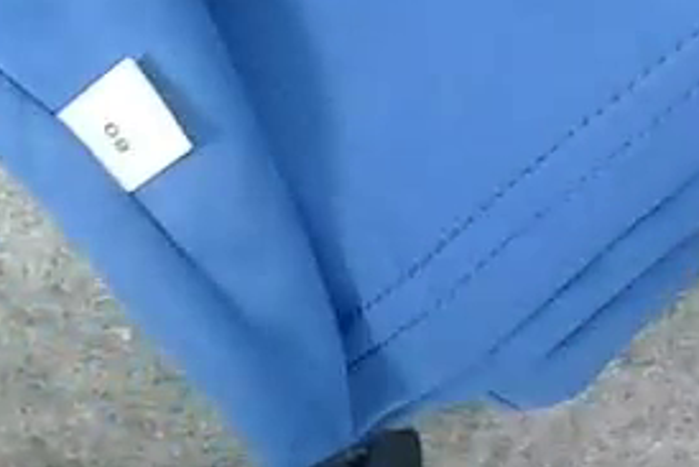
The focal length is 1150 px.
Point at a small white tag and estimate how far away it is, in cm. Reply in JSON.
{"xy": [128, 126], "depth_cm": 17.5}
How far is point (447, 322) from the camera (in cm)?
18.9
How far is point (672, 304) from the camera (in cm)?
18.7
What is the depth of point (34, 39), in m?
0.17
